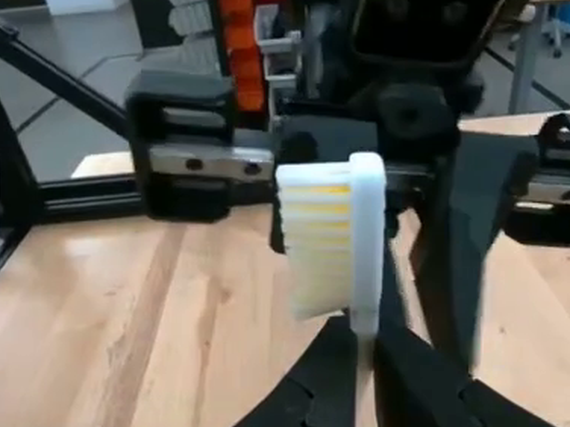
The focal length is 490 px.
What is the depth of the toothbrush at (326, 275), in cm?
8.9
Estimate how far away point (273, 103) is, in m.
2.166
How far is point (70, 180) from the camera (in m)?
0.603
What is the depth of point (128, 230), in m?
0.534
